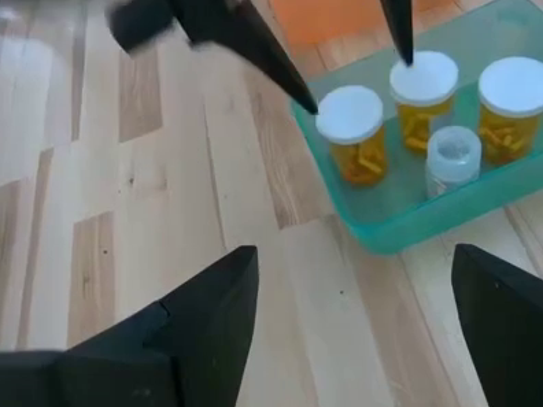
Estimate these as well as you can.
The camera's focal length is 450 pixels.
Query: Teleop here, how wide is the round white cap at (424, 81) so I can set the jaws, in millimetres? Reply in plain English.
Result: A grasp on the round white cap at (424, 81) requires a jaw opening of about 43 mm.
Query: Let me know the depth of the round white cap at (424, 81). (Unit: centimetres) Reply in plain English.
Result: From where the picture was taken, the round white cap at (424, 81) is about 29.3 cm away.
